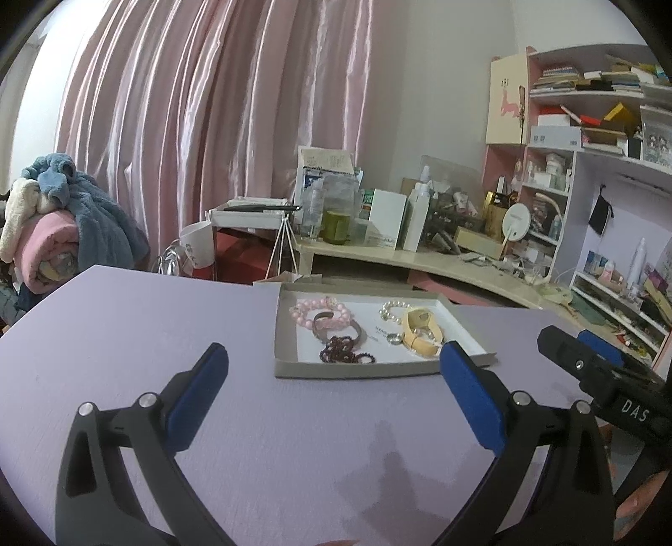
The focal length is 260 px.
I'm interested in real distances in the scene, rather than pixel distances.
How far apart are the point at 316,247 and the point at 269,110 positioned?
2.011 ft

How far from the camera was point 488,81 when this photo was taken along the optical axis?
3.051 ft

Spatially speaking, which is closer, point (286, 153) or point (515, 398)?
point (515, 398)

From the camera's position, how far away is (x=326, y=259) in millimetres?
843

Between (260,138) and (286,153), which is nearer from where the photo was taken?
(260,138)

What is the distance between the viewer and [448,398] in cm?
25.3

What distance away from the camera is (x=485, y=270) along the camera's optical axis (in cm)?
83.2

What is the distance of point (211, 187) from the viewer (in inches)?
36.48

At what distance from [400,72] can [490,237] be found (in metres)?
0.875

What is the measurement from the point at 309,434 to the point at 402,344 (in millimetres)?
194

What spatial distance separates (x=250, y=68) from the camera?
2.535ft

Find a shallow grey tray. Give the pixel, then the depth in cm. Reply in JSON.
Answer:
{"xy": [361, 370], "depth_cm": 26.5}

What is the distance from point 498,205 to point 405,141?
0.542 meters

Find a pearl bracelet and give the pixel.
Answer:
[391, 311]

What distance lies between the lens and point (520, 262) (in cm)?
89.2

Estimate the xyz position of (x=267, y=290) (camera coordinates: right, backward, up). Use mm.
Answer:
(-118, -438, -27)

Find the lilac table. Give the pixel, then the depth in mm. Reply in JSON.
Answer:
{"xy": [126, 336], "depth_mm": 250}

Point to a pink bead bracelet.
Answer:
[321,313]

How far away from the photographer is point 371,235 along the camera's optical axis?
848 mm

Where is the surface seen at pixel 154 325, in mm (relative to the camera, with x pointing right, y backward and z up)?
(-248, -287, -70)

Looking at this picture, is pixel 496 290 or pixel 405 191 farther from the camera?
pixel 405 191

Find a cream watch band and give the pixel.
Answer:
(422, 332)

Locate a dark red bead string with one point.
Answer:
[347, 353]
